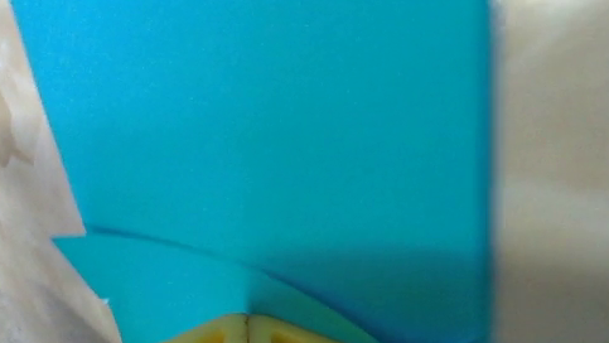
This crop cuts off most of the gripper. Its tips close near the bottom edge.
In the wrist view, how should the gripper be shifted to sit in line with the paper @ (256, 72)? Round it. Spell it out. zero inches right / two inches up
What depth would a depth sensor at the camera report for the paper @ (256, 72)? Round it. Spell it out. three inches
